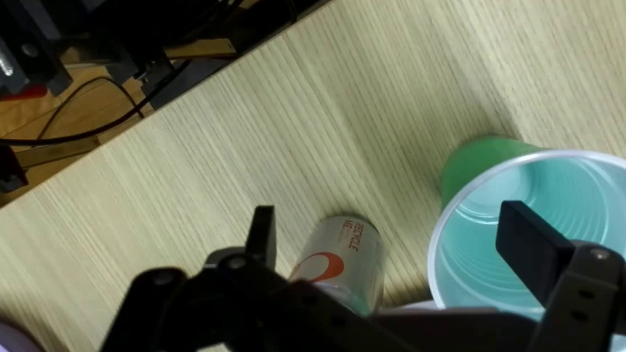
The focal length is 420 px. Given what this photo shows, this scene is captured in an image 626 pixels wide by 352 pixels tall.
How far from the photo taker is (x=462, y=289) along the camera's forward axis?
197 millimetres

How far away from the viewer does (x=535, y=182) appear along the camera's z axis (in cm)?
26.3

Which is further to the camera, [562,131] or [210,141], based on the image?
[210,141]

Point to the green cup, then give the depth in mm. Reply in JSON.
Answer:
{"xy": [561, 194], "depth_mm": 236}

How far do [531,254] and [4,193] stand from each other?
43.7 cm

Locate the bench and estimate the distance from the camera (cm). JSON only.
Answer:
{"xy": [283, 143], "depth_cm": 29.6}

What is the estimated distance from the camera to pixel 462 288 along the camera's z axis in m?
0.20

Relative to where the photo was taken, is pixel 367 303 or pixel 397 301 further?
pixel 397 301

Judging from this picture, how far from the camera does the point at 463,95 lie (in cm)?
26.4

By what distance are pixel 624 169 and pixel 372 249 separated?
0.15 m

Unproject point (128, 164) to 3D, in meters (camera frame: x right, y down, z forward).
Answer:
(-0.144, -0.009, 0.324)

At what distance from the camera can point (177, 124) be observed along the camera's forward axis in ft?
1.01

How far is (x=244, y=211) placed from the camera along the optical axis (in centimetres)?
31.5

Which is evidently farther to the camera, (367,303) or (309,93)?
(309,93)

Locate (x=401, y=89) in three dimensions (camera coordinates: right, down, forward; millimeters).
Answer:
(58, -56, 271)

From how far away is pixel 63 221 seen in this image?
0.35 meters

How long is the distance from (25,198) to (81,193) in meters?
0.06

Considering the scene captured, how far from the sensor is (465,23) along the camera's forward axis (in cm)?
25.4

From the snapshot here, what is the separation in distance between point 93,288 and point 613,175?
38.2 cm
